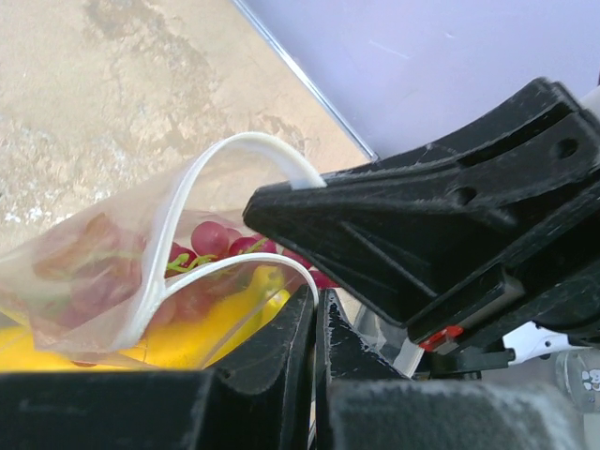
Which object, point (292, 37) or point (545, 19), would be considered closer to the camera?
point (545, 19)

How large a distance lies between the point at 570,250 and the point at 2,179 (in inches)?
14.18

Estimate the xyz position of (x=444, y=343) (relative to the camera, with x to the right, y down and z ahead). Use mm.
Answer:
(57, 47, 155)

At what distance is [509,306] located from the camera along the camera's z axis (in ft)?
0.461

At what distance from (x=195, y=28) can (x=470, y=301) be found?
44.9cm

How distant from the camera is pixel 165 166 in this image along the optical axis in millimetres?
394

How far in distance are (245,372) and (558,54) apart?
0.545 metres

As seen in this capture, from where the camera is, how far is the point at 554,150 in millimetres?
119

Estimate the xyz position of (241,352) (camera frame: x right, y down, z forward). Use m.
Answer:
(-0.012, 0.027, 0.087)

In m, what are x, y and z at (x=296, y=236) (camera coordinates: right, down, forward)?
(-0.001, 0.005, 0.157)

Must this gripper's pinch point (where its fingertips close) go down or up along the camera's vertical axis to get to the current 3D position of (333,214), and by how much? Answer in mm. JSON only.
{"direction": "up", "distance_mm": 29}

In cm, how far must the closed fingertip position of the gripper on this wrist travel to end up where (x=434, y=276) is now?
4.6

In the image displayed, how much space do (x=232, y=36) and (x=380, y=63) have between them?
0.203 meters

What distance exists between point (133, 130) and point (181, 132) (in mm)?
46

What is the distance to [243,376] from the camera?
0.235 ft

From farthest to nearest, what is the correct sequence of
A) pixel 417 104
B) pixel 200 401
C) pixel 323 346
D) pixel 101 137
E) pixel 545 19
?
pixel 417 104 > pixel 545 19 > pixel 101 137 > pixel 323 346 > pixel 200 401

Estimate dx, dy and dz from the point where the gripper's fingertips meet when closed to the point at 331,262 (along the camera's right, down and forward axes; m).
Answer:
(0.006, -0.010, 0.014)

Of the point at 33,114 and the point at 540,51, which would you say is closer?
the point at 33,114

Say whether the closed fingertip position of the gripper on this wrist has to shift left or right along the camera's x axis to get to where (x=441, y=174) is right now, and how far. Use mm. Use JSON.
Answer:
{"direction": "right", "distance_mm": 43}

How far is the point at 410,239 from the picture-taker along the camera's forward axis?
0.150m

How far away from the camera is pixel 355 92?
0.605 m

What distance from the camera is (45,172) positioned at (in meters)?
0.331

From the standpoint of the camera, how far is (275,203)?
150 millimetres

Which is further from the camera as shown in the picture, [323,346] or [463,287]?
[463,287]

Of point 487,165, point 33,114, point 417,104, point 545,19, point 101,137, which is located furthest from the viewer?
point 417,104

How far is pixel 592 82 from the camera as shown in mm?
454
